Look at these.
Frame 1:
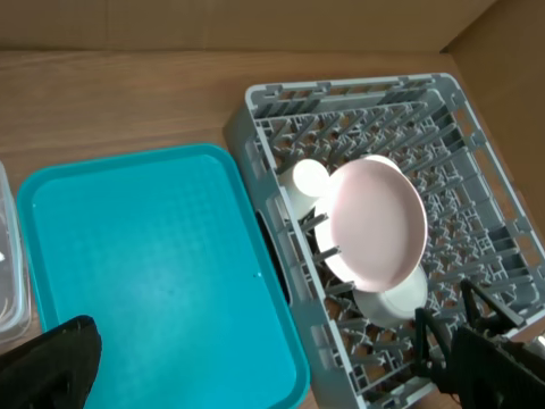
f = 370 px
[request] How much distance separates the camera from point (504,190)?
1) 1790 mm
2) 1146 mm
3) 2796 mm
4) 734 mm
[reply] 4) 734 mm
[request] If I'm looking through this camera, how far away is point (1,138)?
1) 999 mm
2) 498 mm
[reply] 2) 498 mm
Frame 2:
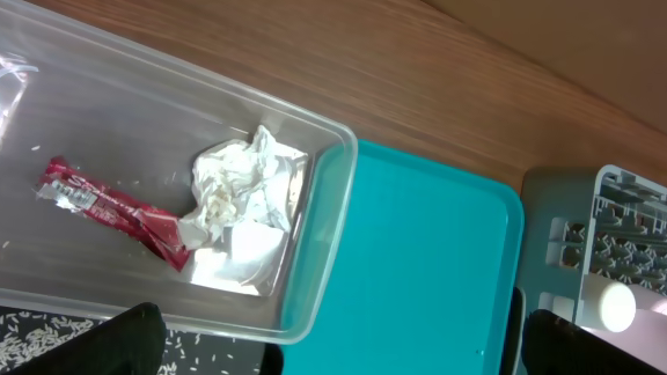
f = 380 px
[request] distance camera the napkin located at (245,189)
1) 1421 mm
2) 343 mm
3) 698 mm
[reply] 2) 343 mm
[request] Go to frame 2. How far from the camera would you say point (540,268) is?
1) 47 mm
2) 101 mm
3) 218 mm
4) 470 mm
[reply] 4) 470 mm
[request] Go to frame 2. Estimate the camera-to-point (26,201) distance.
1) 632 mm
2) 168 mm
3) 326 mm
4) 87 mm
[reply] 3) 326 mm
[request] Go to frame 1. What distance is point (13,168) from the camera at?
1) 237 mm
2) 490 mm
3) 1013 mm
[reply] 2) 490 mm
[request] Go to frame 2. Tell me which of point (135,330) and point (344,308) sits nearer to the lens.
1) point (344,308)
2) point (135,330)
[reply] 2) point (135,330)
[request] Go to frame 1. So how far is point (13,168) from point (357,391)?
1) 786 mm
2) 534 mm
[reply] 2) 534 mm
